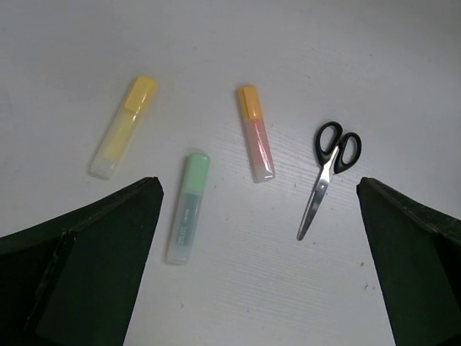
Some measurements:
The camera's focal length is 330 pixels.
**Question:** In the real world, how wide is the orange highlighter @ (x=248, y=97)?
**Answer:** 0.025 m

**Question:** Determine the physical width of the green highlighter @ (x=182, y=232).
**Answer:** 0.022 m

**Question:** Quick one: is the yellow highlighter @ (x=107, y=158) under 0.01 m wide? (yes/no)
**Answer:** no

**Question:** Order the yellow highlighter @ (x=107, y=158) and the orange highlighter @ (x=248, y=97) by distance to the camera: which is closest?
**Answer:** the yellow highlighter

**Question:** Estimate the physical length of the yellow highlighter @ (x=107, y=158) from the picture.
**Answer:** 0.120 m

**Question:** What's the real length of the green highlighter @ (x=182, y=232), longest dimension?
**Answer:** 0.119 m

